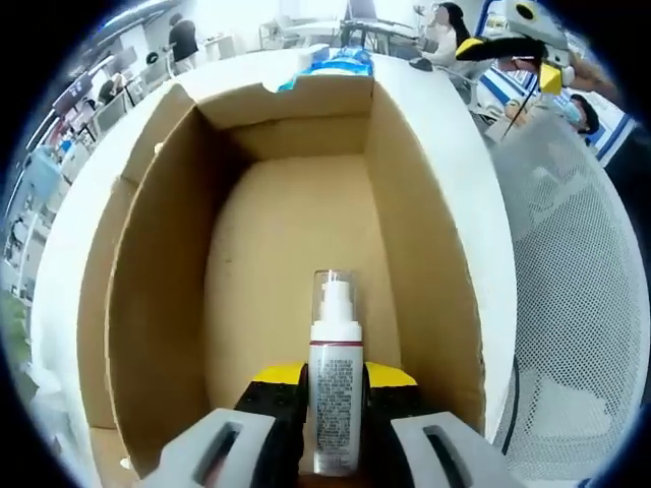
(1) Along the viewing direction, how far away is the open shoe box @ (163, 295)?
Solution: About 10.8 cm.
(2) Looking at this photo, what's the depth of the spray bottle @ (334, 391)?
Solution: 8.9 cm or so.
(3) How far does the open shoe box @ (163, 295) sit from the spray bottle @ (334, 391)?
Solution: Roughly 12.2 cm in a straight line.
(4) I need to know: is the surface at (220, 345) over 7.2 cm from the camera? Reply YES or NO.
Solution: YES
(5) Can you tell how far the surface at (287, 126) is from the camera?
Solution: It's 16.0 cm away.
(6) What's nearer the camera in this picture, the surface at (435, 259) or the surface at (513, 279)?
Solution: The surface at (435, 259) is nearer.
